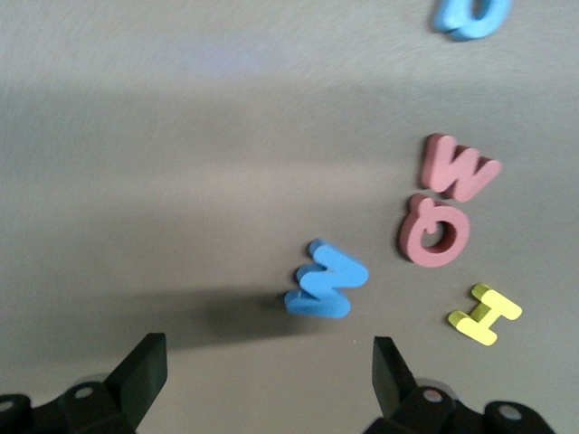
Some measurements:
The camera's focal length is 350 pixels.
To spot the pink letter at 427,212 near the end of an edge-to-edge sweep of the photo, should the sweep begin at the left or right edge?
left
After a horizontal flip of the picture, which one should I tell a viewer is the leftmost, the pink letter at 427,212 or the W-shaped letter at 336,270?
the pink letter
